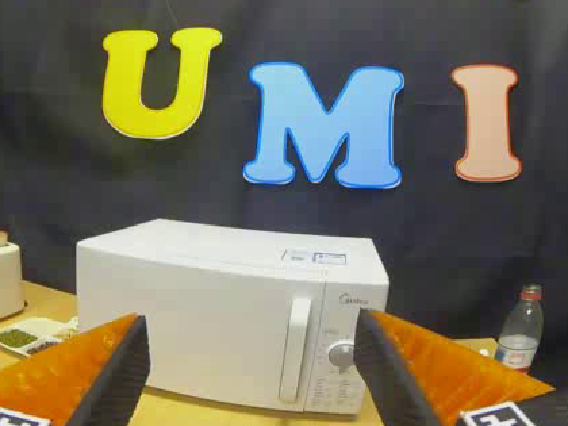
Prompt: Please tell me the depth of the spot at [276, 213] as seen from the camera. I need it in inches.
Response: 37.0 in.

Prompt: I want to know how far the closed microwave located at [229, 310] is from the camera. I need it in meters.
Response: 0.523 m.

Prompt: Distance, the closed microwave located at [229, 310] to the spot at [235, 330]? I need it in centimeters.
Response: 3.2 cm.

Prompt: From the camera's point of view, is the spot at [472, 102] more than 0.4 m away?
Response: Yes.

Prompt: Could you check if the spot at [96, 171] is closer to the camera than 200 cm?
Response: Yes.

